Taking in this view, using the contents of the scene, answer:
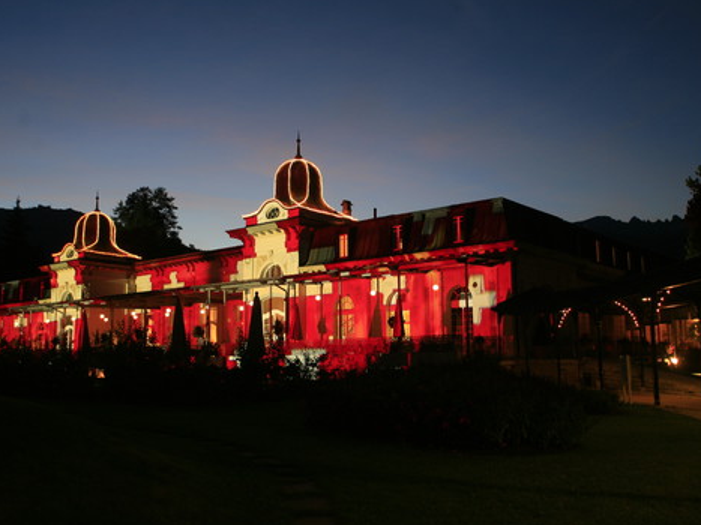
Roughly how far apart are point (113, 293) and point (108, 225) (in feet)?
15.1

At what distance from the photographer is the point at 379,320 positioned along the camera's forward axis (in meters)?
26.9

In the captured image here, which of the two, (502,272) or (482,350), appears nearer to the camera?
(482,350)

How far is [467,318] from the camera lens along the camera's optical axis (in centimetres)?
2931

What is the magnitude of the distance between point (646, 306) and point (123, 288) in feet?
104

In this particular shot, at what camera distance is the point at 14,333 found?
5298 centimetres

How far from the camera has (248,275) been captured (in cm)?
3713

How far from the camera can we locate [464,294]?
2997cm

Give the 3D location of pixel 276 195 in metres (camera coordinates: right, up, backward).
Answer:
(-3.76, 3.42, -37.19)

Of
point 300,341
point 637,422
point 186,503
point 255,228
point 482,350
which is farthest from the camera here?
point 255,228

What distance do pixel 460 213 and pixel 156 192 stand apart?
150 ft

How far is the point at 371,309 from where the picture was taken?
32531 mm

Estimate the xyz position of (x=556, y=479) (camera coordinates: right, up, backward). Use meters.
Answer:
(2.46, -2.60, -8.63)

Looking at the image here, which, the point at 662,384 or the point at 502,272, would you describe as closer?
the point at 662,384

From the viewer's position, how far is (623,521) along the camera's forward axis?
6.62 meters

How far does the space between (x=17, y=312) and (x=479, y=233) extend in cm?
3532

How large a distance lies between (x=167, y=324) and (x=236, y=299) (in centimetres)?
582

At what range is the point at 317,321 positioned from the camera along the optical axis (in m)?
34.3

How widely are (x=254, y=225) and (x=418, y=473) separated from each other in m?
28.4

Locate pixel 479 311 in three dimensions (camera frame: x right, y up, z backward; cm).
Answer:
(522, -197, -2916)

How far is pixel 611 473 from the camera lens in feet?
29.3

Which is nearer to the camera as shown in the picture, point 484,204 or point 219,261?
point 484,204

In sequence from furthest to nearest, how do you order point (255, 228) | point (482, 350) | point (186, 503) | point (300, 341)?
point (255, 228)
point (300, 341)
point (482, 350)
point (186, 503)
